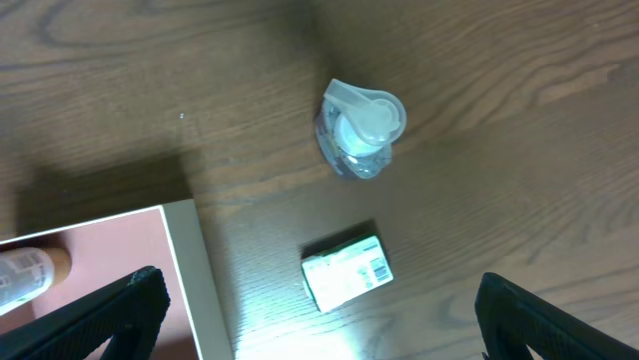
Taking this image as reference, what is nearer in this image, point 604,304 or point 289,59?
point 289,59

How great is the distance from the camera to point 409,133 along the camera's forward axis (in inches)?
14.97

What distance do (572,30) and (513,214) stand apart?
0.24m

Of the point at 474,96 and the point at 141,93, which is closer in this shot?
the point at 141,93

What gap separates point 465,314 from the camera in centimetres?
38.5

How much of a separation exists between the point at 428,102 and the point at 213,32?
26.0 cm

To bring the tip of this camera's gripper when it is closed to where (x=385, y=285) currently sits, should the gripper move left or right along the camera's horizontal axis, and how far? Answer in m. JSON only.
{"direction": "right", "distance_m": 0.081}

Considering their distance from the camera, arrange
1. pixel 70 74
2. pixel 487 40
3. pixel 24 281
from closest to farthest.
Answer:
1. pixel 24 281
2. pixel 70 74
3. pixel 487 40

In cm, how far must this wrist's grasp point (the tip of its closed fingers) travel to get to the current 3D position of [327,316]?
30.1

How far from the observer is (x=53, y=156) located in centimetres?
34.5

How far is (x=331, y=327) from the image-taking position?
37.0cm

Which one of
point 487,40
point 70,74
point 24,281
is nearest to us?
point 24,281

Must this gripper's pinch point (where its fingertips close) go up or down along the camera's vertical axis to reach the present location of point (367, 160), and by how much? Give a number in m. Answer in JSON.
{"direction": "up", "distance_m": 0.049}

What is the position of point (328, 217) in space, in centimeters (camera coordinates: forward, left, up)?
(37.1, -1.4, -4.4)

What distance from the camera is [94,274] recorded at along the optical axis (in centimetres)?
34.6

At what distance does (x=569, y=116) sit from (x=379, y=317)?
33.9cm

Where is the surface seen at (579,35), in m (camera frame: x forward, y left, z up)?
(0.400, -0.328, 0.178)

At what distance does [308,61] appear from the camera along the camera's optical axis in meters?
0.37

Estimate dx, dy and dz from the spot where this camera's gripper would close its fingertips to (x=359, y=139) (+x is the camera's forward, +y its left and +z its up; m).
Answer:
(0.139, -0.031, 0.063)

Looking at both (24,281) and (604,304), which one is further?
(604,304)

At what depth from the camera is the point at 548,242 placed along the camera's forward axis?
395mm

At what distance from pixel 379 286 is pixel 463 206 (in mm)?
138

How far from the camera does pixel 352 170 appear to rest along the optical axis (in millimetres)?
282

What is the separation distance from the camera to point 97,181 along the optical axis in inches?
13.74

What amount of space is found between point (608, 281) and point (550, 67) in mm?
277

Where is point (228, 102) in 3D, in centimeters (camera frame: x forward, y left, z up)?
(36.2, 9.9, 8.5)

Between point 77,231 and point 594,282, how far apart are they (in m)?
0.61
